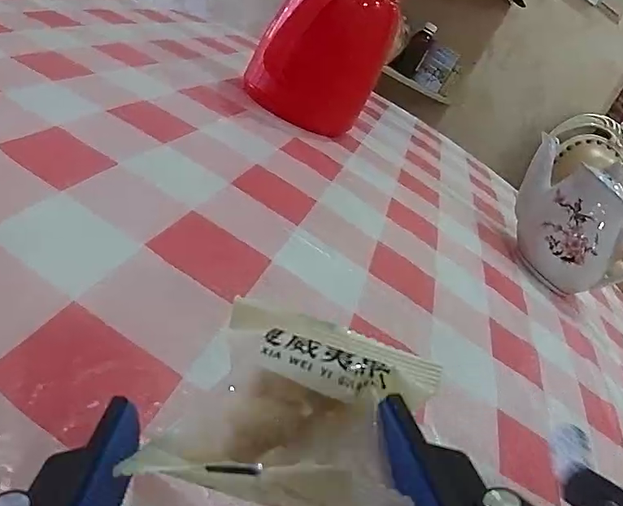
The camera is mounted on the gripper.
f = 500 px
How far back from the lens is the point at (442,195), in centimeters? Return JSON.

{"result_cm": 60.1}

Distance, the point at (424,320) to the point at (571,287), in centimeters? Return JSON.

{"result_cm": 30.4}

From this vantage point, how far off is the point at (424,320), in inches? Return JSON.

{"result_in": 13.1}

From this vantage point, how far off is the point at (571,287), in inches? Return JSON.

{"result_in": 20.9}

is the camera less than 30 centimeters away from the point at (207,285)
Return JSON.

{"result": true}

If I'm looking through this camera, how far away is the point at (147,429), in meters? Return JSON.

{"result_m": 0.162}

